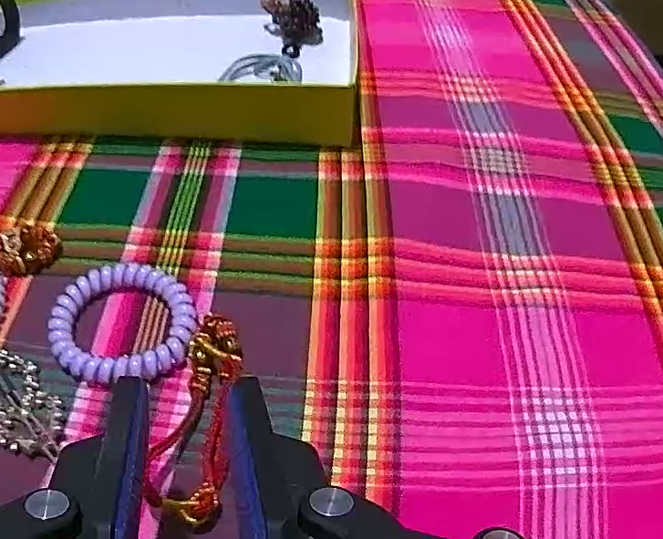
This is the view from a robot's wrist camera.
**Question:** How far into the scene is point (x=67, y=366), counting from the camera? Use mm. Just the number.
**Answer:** 174

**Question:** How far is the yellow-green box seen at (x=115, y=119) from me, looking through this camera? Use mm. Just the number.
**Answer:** 251

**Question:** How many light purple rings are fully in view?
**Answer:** Just one.

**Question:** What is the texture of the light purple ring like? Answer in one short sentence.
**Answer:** It has a ridged, coiled look, like a row of rounded beads.

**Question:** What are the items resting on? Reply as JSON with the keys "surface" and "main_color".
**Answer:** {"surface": "cloth", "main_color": "pink"}

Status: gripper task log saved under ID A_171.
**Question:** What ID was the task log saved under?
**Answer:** A_171

